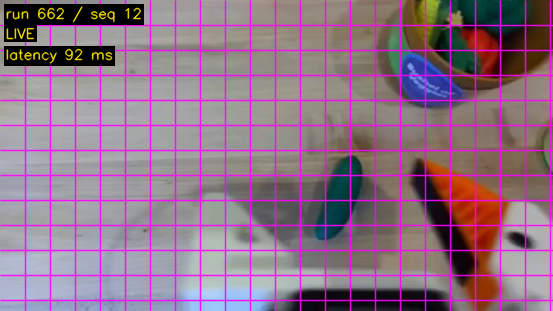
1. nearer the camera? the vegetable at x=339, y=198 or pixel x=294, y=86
Should be the vegetable at x=339, y=198.
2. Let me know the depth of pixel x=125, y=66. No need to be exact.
Pixel x=125, y=66 sits about 14 in away.
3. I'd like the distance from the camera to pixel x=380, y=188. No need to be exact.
14 in from the camera.
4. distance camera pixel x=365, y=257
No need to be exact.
Estimated at 13 in.
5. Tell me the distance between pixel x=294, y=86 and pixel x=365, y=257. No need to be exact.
8 in
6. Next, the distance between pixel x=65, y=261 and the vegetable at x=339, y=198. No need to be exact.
Looks like 11 in.
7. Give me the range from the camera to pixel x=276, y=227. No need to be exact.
About 13 in from the camera.
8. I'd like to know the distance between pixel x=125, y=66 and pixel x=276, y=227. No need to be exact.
~10 in
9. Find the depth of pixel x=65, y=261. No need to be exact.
Depth: 13 in.
